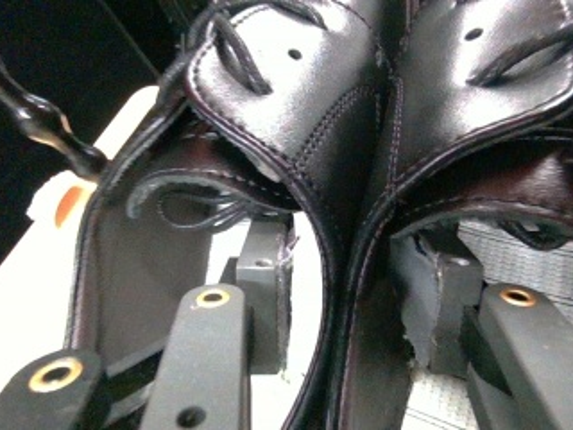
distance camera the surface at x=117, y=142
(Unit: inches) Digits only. 19.7
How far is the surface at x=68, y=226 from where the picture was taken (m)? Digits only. 0.437
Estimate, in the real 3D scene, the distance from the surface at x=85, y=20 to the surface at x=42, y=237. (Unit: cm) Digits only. 103.3
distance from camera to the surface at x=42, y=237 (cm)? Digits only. 44.7
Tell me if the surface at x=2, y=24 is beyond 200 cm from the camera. No.
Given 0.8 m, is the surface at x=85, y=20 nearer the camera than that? No.
